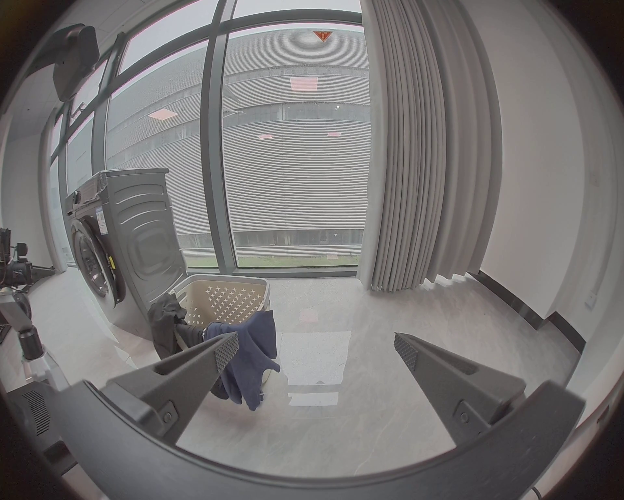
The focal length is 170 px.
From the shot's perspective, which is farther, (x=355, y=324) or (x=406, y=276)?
(x=406, y=276)

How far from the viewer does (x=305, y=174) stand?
1071 millimetres

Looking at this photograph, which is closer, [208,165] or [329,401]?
[329,401]

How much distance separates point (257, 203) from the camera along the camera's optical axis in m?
1.142

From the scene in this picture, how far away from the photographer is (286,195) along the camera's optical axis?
3.694ft

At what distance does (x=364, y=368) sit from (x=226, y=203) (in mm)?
1295

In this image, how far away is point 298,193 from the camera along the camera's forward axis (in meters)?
1.123

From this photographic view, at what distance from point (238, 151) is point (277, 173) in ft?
1.027

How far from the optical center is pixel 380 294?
104.9 centimetres

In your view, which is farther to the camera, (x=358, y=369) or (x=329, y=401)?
(x=358, y=369)

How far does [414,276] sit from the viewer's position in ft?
3.398

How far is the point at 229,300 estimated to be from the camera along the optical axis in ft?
2.168

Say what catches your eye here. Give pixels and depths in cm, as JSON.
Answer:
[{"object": "basket", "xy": [224, 301], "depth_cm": 66.3}]

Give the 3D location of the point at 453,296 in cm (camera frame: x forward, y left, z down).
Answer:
(95.4, -99.4, 33.0)

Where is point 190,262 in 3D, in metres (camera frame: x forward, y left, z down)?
(1.288, 1.074, 0.114)

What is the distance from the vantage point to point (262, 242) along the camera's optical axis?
1.253 metres

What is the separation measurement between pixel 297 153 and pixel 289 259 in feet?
2.511

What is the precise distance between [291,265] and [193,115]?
4.474 ft
